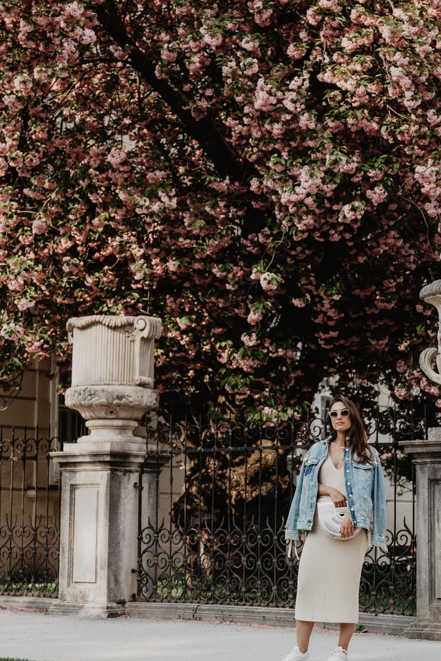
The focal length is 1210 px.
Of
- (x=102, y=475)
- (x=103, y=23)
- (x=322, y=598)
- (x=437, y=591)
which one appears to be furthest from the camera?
(x=103, y=23)

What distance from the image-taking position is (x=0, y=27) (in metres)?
13.5

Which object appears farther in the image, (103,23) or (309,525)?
(103,23)

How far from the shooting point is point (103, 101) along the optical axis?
14848 millimetres

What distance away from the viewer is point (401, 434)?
35.5 feet

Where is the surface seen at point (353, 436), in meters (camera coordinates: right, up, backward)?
(0.85, -0.67, -7.70)

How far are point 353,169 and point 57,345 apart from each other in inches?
187

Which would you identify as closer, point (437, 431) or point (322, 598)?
point (322, 598)

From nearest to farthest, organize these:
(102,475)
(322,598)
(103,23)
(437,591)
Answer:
1. (322,598)
2. (437,591)
3. (102,475)
4. (103,23)

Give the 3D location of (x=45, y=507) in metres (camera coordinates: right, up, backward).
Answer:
(-2.77, -2.81, -19.24)

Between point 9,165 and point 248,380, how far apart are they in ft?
12.3

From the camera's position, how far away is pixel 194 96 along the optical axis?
1407cm

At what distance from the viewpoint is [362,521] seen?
24.8ft

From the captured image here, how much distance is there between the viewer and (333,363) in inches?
609

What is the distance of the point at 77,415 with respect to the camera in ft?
66.1

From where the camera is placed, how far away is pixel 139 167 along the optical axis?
14246 mm

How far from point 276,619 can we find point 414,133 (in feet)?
16.9

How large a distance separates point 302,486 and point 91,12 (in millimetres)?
7360

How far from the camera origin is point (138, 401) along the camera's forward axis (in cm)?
1205

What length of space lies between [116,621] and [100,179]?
17.6ft

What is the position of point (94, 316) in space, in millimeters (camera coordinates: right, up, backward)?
(-1242, 138, -11938)

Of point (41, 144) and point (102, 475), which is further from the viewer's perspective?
point (41, 144)

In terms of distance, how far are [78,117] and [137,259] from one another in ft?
6.14
